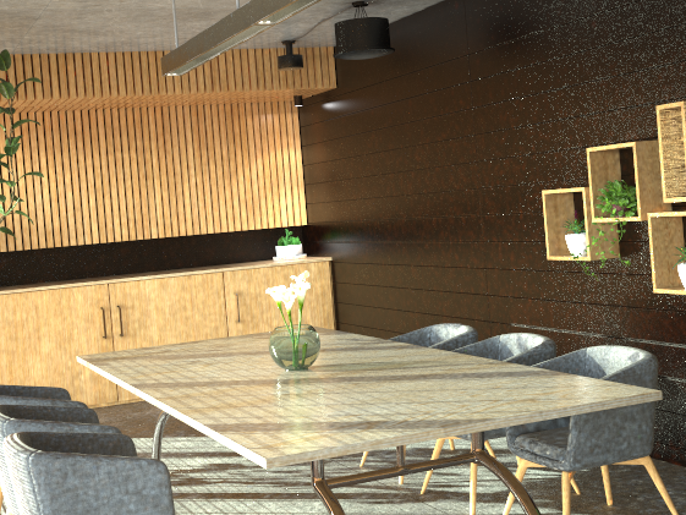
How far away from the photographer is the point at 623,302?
741 centimetres

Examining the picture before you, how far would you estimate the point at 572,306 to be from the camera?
7.93 m

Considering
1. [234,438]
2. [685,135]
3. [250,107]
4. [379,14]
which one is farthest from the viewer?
[250,107]

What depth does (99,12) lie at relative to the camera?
27.5 ft

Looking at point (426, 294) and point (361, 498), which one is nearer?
point (361, 498)

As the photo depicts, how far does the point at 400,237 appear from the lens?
33.9ft

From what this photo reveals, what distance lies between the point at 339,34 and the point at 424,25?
3.39 ft

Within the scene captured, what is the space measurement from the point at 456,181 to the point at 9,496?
505cm

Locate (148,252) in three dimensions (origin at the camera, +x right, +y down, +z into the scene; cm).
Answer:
(-215, -5, 1189)

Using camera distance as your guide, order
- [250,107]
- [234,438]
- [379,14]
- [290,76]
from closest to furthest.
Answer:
[234,438] < [379,14] < [290,76] < [250,107]

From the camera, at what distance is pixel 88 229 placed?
11.4 metres

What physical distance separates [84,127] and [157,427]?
16.1ft

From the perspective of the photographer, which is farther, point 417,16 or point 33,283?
point 33,283

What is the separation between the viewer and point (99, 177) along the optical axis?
11452 mm

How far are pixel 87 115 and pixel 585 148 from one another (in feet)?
19.2

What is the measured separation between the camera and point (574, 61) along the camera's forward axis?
7.63m

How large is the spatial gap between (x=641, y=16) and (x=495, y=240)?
7.91 feet

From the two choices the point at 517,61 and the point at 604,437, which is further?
the point at 517,61

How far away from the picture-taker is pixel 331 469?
301 inches

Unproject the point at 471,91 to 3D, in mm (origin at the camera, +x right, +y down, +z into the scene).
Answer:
(1052, -1366, 8913)

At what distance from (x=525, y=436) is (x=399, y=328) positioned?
15.2ft

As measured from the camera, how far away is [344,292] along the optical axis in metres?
11.7

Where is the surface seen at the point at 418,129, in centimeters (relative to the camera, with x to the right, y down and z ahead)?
(68, -116, 979)
